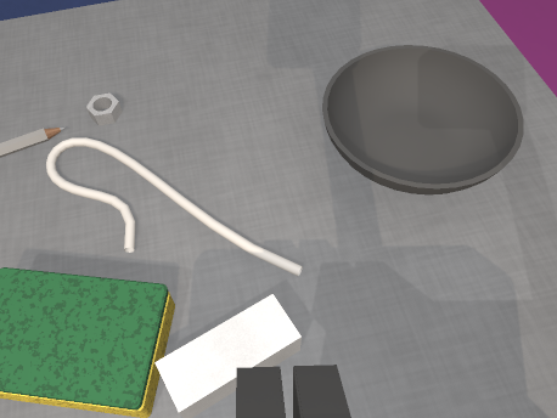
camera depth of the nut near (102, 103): 0.33 meters.
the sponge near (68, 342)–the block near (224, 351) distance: 0.07 meters.
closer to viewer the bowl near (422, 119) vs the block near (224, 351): The block.
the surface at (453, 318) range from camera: 0.26 meters.
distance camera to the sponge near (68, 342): 0.22 meters.
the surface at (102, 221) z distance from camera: 0.29 meters.
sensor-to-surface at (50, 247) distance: 0.28 meters.
